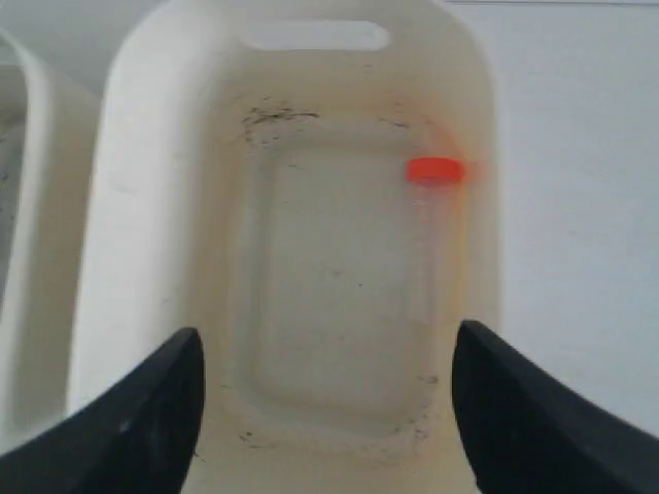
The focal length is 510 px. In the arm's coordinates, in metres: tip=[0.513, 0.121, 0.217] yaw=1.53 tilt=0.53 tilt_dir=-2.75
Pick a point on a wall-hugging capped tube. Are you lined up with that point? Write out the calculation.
Wall-hugging capped tube: pixel (435, 171)
Where the gripper would land: (397, 314)
Offset right in the image: about 0.023 m
Offset up in the image: about 0.090 m
Image right, in the arm's axes = (cos(yaw), sin(yaw)) = (cos(1.53), sin(1.53)) = (0.041, 0.999)
Image up, in the arm's axes = (-sin(yaw), cos(yaw)) = (-0.999, 0.041)
Move = offset right * image right + offset up * image up = 0.023 * (0.041, 0.999) + 0.090 * (-0.999, 0.041) = (-0.089, 0.027) m
Target = tip + move = (0.513, 0.121) + (-0.089, 0.027) = (0.424, 0.148) m
Length of the move = sqrt((-0.089)^2 + 0.027^2) = 0.093 m
Lined up (within 0.02 m)? 0.093 >= 0.02, so no
